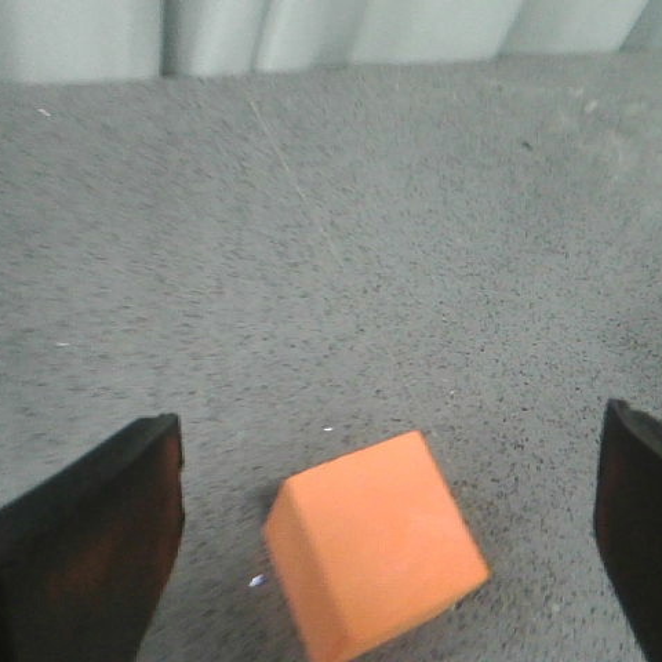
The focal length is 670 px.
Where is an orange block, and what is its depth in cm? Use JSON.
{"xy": [374, 550], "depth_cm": 24.3}
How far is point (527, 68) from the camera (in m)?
0.616
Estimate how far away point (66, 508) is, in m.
0.076
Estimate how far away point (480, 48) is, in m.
0.600
